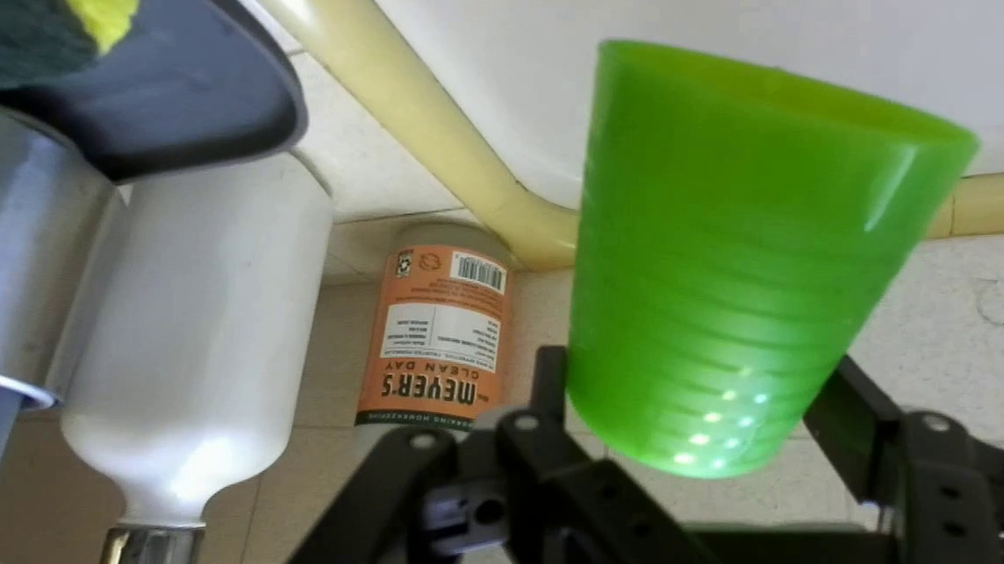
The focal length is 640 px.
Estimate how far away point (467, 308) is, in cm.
30.9
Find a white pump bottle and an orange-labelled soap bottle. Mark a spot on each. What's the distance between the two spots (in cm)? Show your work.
White pump bottle: pixel (203, 326), depth ≈ 23.7 cm
Orange-labelled soap bottle: pixel (439, 335), depth ≈ 30.0 cm
Offset in the image plane ≈ 7.5 cm
Depth offset = 30.0 - 23.7 = 6.3 cm
Total distance = sqrt(offset in the image plane^2 + depth offset^2) = sqrt(7.5^2 + 6.3^2) = 9.8 cm
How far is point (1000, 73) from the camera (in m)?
0.244
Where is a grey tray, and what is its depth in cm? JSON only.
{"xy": [203, 98], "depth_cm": 16.6}
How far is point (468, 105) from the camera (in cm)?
27.4
